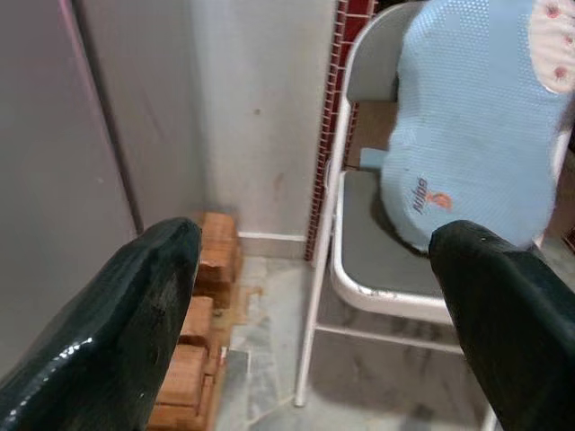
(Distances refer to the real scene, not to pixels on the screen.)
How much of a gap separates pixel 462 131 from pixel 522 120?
0.344 feet

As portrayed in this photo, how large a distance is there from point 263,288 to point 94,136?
0.742 metres

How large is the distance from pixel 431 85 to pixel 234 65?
17.40 inches

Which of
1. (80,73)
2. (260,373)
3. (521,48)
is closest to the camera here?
(80,73)

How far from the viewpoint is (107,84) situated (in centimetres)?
41.8

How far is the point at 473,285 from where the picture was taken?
0.079 m

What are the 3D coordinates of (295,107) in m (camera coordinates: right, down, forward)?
(0.024, -0.250, 0.876)

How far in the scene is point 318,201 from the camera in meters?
0.994

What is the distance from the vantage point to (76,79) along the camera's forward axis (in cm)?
38.0

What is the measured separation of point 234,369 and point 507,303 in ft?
3.015

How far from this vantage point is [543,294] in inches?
2.42

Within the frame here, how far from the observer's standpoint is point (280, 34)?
0.795m

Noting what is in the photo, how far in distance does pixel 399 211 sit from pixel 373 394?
0.499 m

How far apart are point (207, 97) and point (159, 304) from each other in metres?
0.864

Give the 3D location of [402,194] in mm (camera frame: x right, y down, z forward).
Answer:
(202, -28, 620)

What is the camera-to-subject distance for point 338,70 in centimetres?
79.4

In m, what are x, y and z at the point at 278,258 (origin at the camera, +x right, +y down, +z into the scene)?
(-0.024, 0.152, 1.164)

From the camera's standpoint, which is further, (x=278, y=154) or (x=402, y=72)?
(x=278, y=154)

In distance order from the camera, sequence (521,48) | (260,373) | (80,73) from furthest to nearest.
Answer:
(260,373) → (521,48) → (80,73)

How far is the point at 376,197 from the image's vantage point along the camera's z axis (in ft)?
2.536

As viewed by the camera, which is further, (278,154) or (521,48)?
(278,154)

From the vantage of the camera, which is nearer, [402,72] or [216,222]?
[402,72]

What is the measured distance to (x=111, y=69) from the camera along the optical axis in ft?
1.402
